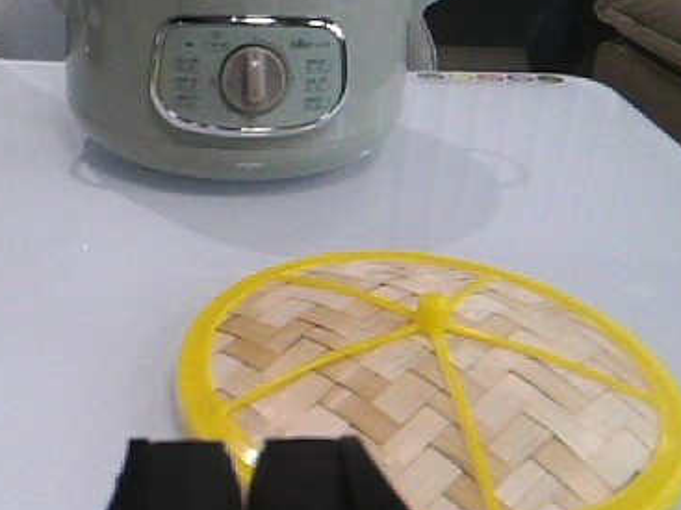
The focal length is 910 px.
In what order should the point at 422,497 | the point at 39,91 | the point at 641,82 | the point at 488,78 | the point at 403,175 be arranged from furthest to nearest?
1. the point at 641,82
2. the point at 488,78
3. the point at 39,91
4. the point at 403,175
5. the point at 422,497

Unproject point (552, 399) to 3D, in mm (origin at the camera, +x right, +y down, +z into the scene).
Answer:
(84, 58, 382)

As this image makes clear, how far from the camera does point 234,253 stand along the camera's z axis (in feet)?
1.76

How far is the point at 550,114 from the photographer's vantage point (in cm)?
81.2

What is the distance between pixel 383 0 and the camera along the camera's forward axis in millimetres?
589

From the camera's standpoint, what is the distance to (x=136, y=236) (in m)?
0.55

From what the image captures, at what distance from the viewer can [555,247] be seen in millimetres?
584

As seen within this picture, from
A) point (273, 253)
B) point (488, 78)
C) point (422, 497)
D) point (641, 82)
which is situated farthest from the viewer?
point (641, 82)

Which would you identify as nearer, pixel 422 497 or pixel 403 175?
pixel 422 497

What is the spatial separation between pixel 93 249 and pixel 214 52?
138 mm

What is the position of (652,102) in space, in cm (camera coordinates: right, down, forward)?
(50.1, -24.7, 156.5)

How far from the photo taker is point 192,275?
1.673 feet

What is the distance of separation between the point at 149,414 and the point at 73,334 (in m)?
0.08

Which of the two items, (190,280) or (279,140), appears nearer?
(190,280)

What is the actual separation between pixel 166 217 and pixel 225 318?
0.16 m

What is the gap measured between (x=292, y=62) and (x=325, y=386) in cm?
24.9

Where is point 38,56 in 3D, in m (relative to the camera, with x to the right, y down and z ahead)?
(-0.311, -0.205, 0.917)

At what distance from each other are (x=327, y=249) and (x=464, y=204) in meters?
0.12

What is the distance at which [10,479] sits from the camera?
0.35 metres

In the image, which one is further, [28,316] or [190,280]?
[190,280]

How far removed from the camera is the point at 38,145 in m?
0.66

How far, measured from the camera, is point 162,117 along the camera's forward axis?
56.4 centimetres

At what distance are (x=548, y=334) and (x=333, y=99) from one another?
226 millimetres
